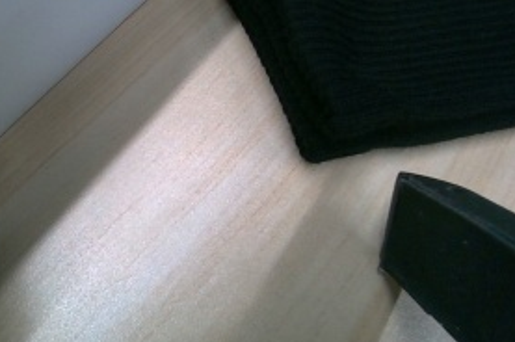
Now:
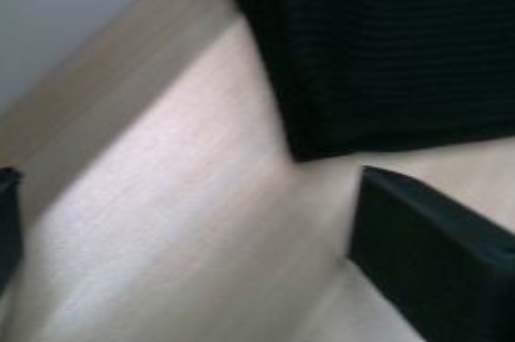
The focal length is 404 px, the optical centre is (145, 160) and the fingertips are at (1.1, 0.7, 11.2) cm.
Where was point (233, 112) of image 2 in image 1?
[237, 118]
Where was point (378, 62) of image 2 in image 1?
[385, 54]
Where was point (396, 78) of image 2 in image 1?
[406, 69]
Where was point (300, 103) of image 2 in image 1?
[307, 101]
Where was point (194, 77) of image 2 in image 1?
[194, 86]
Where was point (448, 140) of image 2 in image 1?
[469, 130]
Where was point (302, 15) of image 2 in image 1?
[301, 12]
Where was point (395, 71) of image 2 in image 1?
[403, 62]
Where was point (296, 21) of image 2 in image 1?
[295, 18]
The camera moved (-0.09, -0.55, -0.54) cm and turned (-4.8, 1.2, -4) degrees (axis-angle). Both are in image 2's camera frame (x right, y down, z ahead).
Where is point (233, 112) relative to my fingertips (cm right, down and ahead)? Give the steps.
In image 1: (237, 118)
Lens distortion: small
Corrected for the turn = (237, 118) rotated by (4.8, -1.2, 4) degrees = (233, 90)
Disparity in y = 90 − 112 = -22 px
Pixels from centre = 90 − 160 = -70 px
Depth = (focal length × move down − pixels from centre × move ahead) / disparity = (404 × (-0.55) − (-70) × (-0.54)) / (-22) = (-222.2 − 37.8) / (-22) = -260 / (-22) = 11.8 cm
Right of the camera = (x − centre x) × depth / focal length = (233 − 145) × 11.8 / 404 = 2.6 cm
Down from the camera = (y − centre y) × depth / focal length = (112 − 160) × 11.8 / 404 = -1.4 cm
From the fingertips = (right, down, depth) − fingertips = (2.6, -1.4, 11.8) − (1.1, 0.7, 11.2) = (1.5, -2.1, 0.6) cm
If I closed now, would that point be between the fingertips? no
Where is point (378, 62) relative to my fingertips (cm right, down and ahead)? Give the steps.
In image 1: (385, 54)
Lens distortion: small
Corrected for the turn = (385, 54) rotated by (4.8, -1.2, 4) degrees = (387, 36)
Disparity in y = 36 − 62 = -26 px
Pixels from centre = 36 − 160 = -124 px
Depth = (focal length × move down − pixels from centre × move ahead) / disparity = (404 × (-0.55) − (-124) × (-0.54)) / (-26) = (-222.2 − 66.96) / (-26) = -289.16 / (-26) = 11.1 cm
Right of the camera = (x − centre x) × depth / focal length = (378 − 145) × 11.1 / 404 = 6.4 cm
Down from the camera = (y − centre y) × depth / focal length = (62 − 160) × 11.1 / 404 = -2.7 cm
From the fingertips = (right, down, depth) − fingertips = (6.4, -2.7, 11.1) − (1.1, 0.7, 11.2) = (5.3, -3.4, -0.1) cm
If I closed now, would that point be between the fingertips? no
